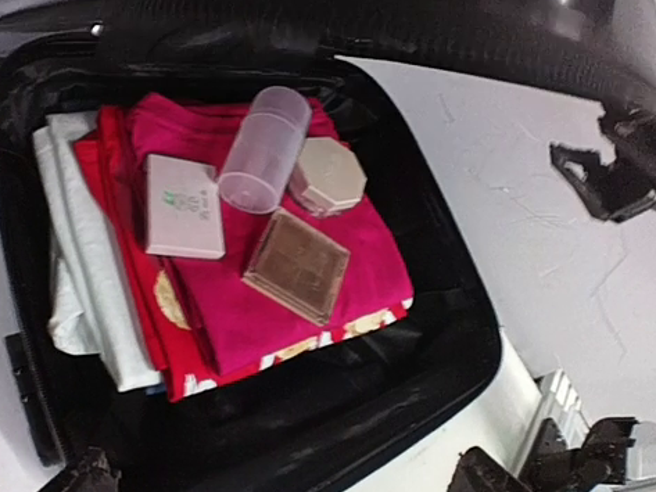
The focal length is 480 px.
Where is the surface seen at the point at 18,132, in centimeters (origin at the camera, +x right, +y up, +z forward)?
(-22.2, 8.2, 28.4)

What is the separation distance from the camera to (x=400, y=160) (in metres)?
0.520

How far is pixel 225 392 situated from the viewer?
338 millimetres

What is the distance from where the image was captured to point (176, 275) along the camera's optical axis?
11.69 inches

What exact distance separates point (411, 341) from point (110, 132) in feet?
1.099

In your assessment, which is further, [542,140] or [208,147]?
[542,140]

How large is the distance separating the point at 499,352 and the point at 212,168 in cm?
32.1

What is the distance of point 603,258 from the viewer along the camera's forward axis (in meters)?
0.591

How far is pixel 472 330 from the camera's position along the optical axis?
1.526 ft

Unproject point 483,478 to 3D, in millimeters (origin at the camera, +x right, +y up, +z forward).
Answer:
(31, -46, 83)

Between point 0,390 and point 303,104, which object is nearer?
point 0,390

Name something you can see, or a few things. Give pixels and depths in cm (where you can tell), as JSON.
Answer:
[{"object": "hexagonal compact", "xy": [329, 176], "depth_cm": 38.1}, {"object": "brown square case", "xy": [296, 268], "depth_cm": 33.6}, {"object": "small white box", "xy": [185, 205], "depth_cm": 30.9}, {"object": "clear tube", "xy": [266, 147]}]

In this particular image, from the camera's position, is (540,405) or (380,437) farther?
(540,405)

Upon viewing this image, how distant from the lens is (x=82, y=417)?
0.779ft

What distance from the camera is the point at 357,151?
21.19 inches

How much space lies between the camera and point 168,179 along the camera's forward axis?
1.017 feet

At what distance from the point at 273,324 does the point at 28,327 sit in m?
0.158

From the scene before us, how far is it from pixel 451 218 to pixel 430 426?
0.764ft
